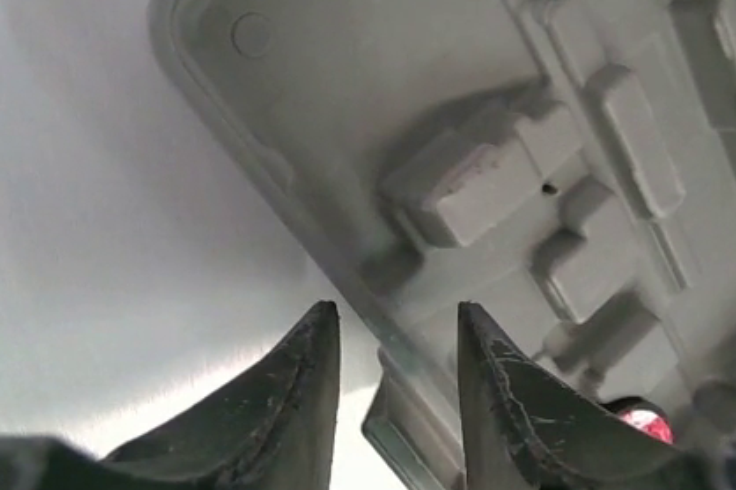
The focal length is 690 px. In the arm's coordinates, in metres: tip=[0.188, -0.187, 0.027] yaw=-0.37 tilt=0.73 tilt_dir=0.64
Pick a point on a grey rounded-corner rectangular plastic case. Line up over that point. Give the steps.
Grey rounded-corner rectangular plastic case: pixel (509, 53)
Going straight down, the gripper lands at: (396, 321)
Offset right in the image ≈ 0.032 m
Offset up in the image ≈ 0.056 m
Image right, in the arm's axes = (cos(yaw), sin(yaw)) = (cos(-0.37), sin(-0.37)) = (0.932, -0.362)
Image up, in the arm's axes = (-sin(yaw), cos(yaw)) = (0.362, 0.932)
Move = offset right × image right + offset up × image up = 0.032 × (0.932, -0.362) + 0.056 × (0.362, 0.932) = (0.050, 0.041) m
New position = tip + move = (0.188, -0.187) + (0.050, 0.041) = (0.238, -0.146) m
Length of the move = √(0.050² + 0.041²) = 0.065 m
Lined up already (within 0.02 m)? 0.065 ≥ 0.02, so no
